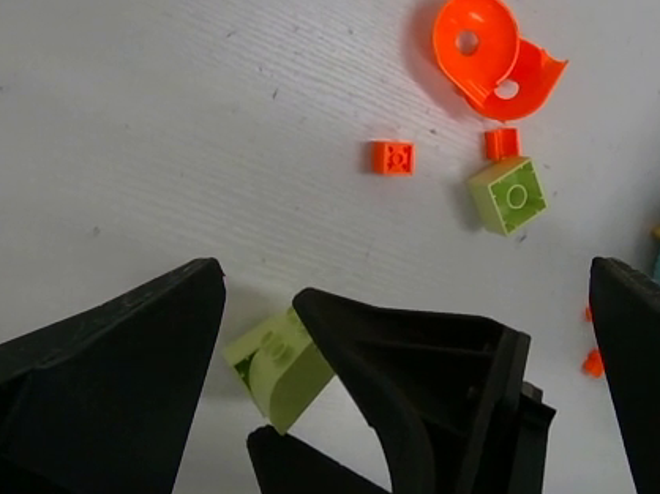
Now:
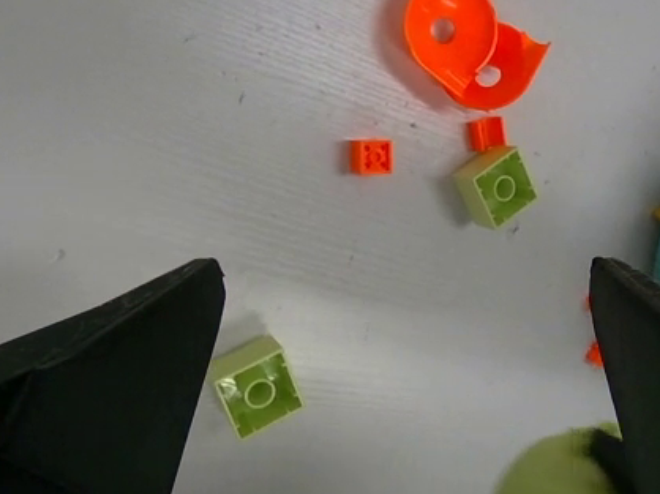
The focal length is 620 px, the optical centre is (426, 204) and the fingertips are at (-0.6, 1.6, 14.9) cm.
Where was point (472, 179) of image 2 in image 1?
[487, 185]
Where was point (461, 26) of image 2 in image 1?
[485, 39]
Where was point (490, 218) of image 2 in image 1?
[501, 224]
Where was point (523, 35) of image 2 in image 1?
[542, 52]
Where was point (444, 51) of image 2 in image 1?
[468, 62]
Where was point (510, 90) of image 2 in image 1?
[527, 104]
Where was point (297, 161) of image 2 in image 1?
[323, 158]
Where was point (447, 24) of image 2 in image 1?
[471, 37]
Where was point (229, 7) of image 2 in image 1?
[270, 7]
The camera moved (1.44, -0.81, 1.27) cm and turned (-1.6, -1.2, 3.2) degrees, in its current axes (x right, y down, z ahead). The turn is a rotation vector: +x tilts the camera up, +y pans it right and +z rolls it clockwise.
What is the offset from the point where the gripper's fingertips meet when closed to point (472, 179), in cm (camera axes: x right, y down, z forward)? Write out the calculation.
Match in image 1: (487, 185)
Lens distortion: small
Without the rotation = (487, 185) rotated by (1.6, 1.2, -3.2) degrees = (499, 164)
Parallax in x = 499 - 472 = 27 px
Pixels from centre = 499 - 426 = 73 px
Depth = (focal length * move right - pixels from centre * move ahead) / parallax = (620 * 1.44 - 73 * 1.27) / 27 = (892.8 - 92.71) / 27 = 800.09 / 27 = 29.6 cm
Right of the camera = (x - centre x) * depth / focal length = (472 - 426) * 29.6 / 620 = 2.2 cm
Down from the camera = (y - centre y) * depth / focal length = (179 - 204) * 29.6 / 620 = -1.2 cm
Offset = (right, down, depth) - fingertips = (2.2, -1.2, 29.6) - (-0.6, 1.6, 14.9) = (2.8, -2.8, 14.7) cm
Would closing now pinch that exact spot? no
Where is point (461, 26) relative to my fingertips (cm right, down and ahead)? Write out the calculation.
Match in image 1: (485, 39)
Lens distortion: small
Without the rotation = (485, 39) rotated by (1.6, 1.2, -3.2) degrees = (489, 17)
Parallax in x = 489 - 461 = 28 px
Pixels from centre = 489 - 426 = 63 px
Depth = (focal length * move right - pixels from centre * move ahead) / parallax = (620 * 1.44 - 63 * 1.27) / 28 = (892.8 - 80.01) / 28 = 812.79 / 28 = 29.0 cm
Right of the camera = (x - centre x) * depth / focal length = (461 - 426) * 29.0 / 620 = 1.6 cm
Down from the camera = (y - centre y) * depth / focal length = (26 - 204) * 29.0 / 620 = -8.3 cm
Offset = (right, down, depth) - fingertips = (1.6, -8.3, 29.0) - (-0.6, 1.6, 14.9) = (2.2, -9.9, 14.1) cm
Would closing now pinch that exact spot? no
